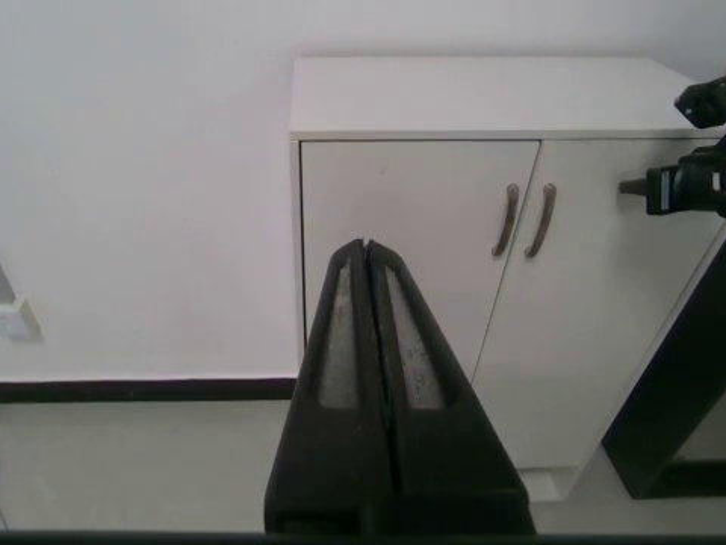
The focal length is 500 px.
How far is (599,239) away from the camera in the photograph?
0.585 metres

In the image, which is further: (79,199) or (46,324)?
(46,324)

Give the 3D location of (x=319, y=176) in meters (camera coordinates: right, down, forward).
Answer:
(-0.043, -0.094, 0.484)

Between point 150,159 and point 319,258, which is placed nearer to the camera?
point 319,258

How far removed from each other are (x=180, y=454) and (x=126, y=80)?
0.726 meters

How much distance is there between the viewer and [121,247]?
836mm

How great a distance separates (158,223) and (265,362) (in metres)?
0.390

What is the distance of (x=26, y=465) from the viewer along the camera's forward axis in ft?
3.117

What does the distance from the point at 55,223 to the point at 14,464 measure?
538mm

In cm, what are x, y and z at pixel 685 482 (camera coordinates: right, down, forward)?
(61.3, 40.0, 98.3)

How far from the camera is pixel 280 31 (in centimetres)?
66.1

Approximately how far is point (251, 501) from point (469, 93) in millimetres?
816

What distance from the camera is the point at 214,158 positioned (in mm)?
755

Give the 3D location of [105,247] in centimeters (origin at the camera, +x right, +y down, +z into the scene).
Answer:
(-45.2, -4.4, 83.2)

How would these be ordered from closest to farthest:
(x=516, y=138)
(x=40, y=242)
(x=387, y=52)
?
(x=516, y=138) < (x=387, y=52) < (x=40, y=242)

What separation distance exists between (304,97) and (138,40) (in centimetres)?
29.6

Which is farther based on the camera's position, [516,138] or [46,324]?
[46,324]

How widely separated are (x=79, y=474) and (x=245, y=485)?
1.109 ft

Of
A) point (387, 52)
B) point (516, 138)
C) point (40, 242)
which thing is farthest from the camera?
point (40, 242)

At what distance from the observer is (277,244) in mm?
866

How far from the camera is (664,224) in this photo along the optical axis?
581 mm

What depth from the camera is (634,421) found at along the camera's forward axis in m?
0.974

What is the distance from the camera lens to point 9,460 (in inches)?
37.61
